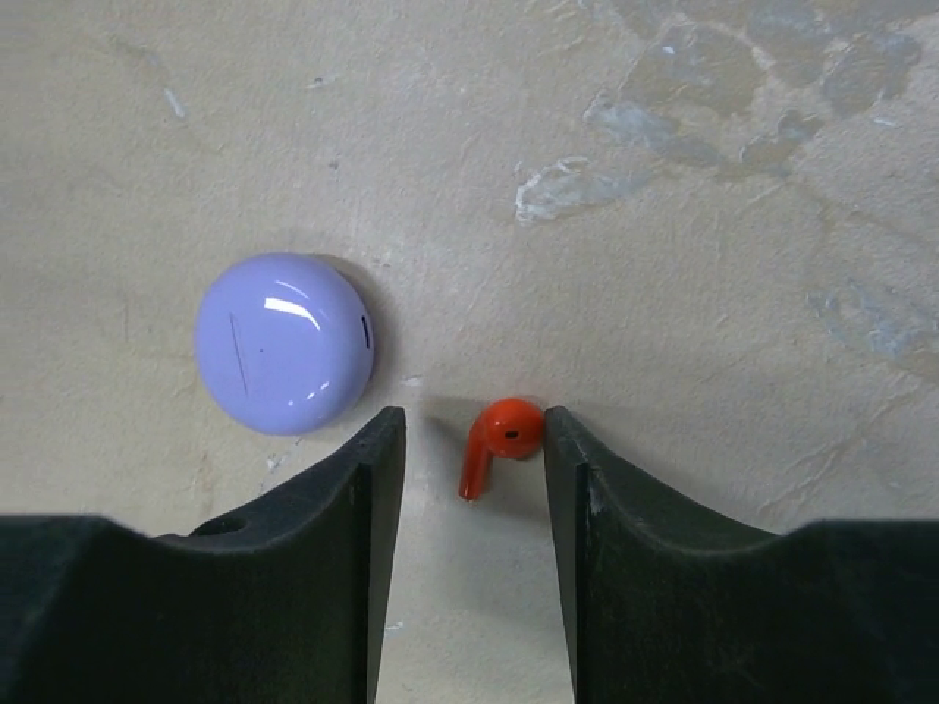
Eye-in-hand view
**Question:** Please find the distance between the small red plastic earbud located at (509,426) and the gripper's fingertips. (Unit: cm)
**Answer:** 0.9 centimeters

